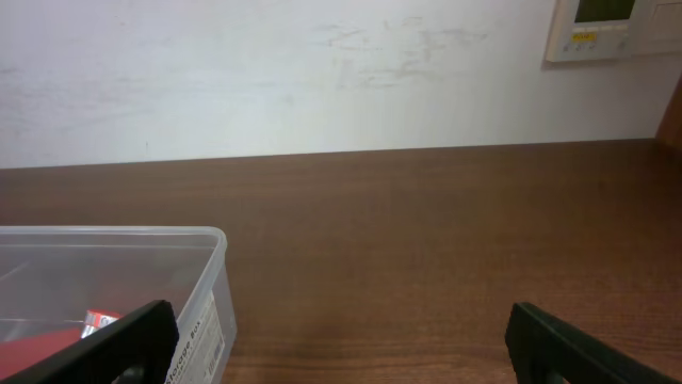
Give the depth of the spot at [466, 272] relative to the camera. ~34.7 cm.
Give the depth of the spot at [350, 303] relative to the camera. ~32.1 cm.
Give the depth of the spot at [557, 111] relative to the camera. ~60.0 cm.
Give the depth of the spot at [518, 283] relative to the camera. ~33.0 cm.
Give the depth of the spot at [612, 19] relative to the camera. ~52.8 cm.
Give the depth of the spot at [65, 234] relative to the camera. ~26.9 cm.
